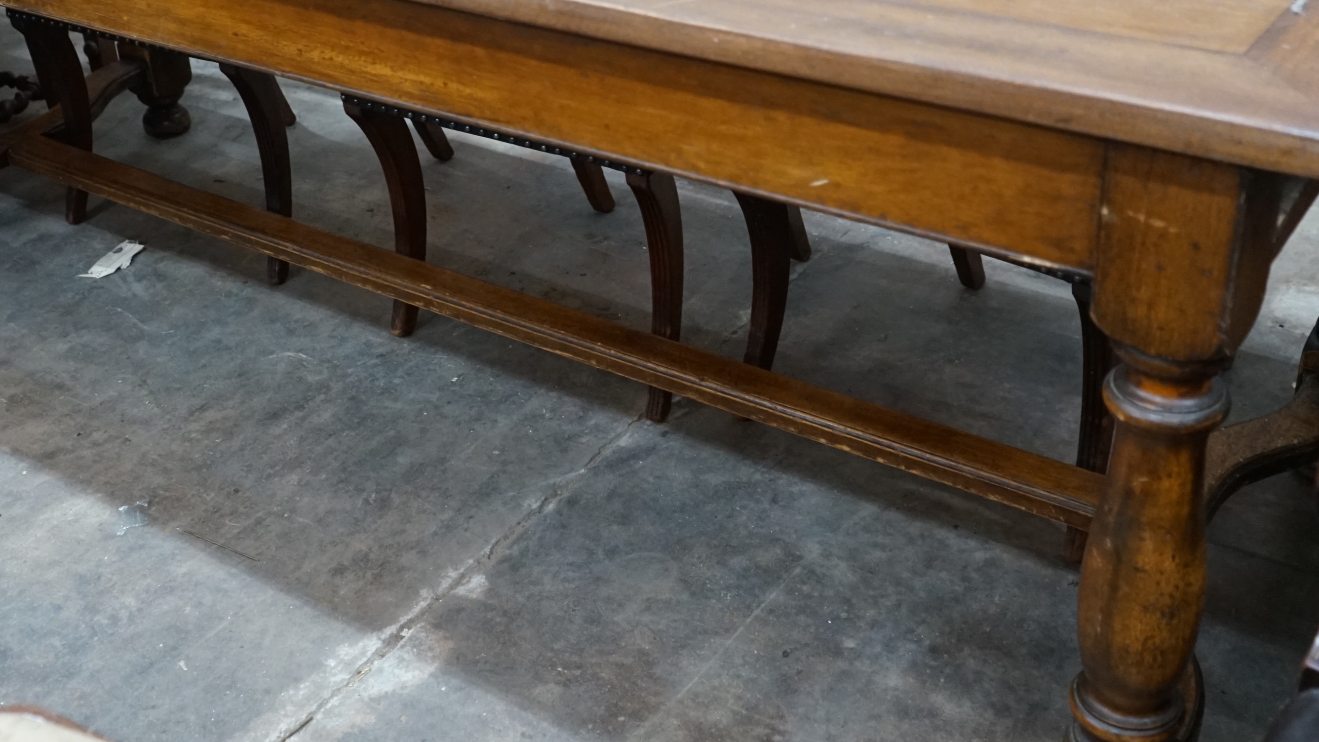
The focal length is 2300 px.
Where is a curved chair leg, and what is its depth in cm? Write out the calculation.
Pixel: (1092, 402)
Endpoints: (1080, 562), (1094, 283)
Span in the image = √((1094 − 1080)² + (562 − 283)²) = 279 px
Physical span ≈ 35.5 cm
Depth = focal length × physical span / span in the image = 2300 × 35.5 / 279 = 292.7 cm
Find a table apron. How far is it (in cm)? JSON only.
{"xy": [447, 66], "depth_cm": 243.2}
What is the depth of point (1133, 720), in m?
2.336
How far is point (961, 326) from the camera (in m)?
3.504
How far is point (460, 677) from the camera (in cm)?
281.7
